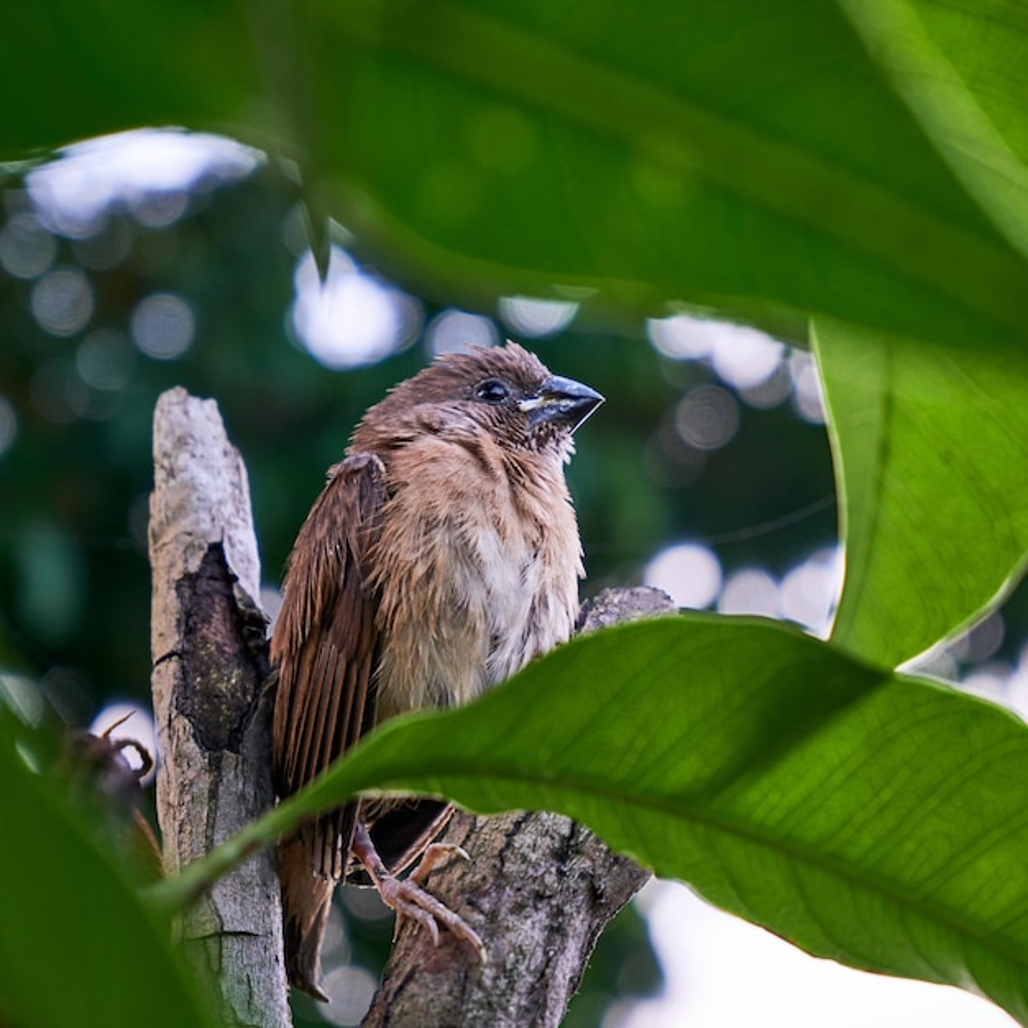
Operator: How wide must the gripper open to fit around the bird? Roughly is fine.
Robot: 4 cm
Operator: What distance separates the bird from the camera? Roughly is fine.
Robot: 30 cm
Operator: What would a ruler say the bird is, lengthwise? Roughly is fine.
Robot: 10 cm
